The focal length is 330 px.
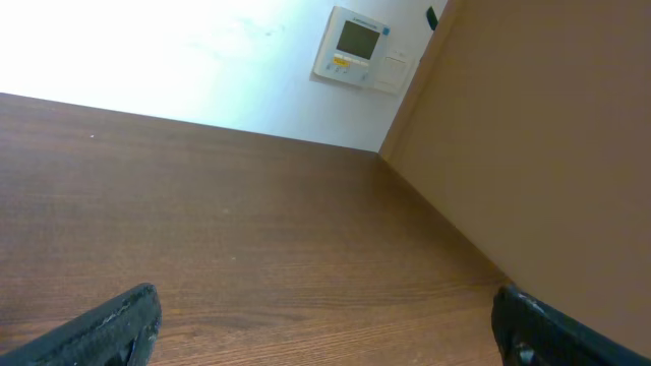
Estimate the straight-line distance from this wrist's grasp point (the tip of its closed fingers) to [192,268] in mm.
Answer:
258

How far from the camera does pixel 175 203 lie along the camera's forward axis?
1.279ft

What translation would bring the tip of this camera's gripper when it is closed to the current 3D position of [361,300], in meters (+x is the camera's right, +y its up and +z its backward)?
(0.043, -0.095, -0.266)

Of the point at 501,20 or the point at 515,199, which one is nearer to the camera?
the point at 515,199

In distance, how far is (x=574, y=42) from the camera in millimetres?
477

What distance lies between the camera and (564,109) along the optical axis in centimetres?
48.0

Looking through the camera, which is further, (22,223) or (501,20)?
(501,20)

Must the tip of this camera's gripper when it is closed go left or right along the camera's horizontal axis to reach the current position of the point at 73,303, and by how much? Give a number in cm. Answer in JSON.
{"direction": "left", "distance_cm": 18.9}

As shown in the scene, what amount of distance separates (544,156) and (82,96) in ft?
2.339

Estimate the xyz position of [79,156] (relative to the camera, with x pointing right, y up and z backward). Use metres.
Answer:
(-0.298, 0.032, -0.401)

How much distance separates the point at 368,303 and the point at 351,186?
27.1 cm

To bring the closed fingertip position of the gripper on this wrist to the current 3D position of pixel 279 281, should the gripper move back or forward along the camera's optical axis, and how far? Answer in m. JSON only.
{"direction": "forward", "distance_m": 0.247}

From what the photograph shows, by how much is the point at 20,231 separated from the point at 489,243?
61.3 cm

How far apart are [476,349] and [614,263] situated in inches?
8.82

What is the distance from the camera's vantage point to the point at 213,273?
0.320 meters

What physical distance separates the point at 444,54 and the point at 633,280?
49.4 centimetres

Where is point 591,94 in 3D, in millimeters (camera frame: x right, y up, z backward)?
(373, 122, -453)

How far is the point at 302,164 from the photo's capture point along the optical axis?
2.001ft

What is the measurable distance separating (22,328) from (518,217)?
1.959 ft

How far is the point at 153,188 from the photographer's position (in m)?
0.399

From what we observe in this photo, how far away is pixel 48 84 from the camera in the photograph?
480mm

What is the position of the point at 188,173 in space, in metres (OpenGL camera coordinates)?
(-0.185, 0.012, -0.455)

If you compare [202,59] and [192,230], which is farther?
[202,59]

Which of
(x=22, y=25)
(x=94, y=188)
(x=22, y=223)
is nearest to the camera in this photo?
(x=22, y=223)

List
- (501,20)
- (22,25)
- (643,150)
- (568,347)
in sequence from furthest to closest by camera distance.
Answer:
(501,20) → (22,25) → (643,150) → (568,347)

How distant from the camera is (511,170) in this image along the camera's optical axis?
0.539m

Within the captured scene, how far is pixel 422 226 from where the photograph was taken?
0.567 meters
